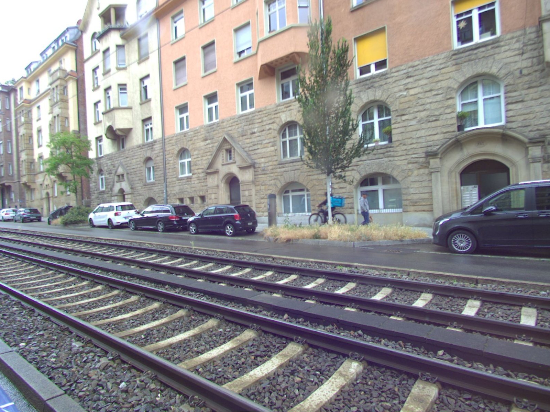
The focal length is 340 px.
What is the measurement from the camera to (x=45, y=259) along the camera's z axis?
997 cm

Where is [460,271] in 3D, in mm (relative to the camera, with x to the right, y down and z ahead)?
(4995, 1730, 9674)

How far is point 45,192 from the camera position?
40.8m

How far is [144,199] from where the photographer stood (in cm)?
2743

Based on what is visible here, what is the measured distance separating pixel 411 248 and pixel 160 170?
20.3 metres

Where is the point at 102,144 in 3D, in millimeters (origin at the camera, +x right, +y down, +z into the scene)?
(-16457, -5721, 31598)

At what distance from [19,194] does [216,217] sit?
4673cm

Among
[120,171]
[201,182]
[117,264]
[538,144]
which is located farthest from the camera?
[120,171]

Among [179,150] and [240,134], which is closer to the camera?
[240,134]

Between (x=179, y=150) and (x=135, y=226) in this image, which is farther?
(x=179, y=150)

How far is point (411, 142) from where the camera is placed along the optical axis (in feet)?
49.3

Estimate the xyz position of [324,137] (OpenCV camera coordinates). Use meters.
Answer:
(1.93, -2.61, 13.62)

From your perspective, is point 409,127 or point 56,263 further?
point 409,127

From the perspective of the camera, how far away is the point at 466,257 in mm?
9694

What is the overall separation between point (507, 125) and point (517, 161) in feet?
4.33

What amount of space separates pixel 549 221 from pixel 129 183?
90.4 feet

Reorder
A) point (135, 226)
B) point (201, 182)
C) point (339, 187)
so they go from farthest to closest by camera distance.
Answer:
point (201, 182), point (135, 226), point (339, 187)

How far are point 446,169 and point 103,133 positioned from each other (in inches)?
1156

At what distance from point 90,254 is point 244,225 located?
6.76 meters

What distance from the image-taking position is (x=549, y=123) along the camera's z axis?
12409mm

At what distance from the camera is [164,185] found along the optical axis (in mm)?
25586

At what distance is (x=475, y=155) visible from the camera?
13.8 meters

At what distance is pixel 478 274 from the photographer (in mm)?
9432
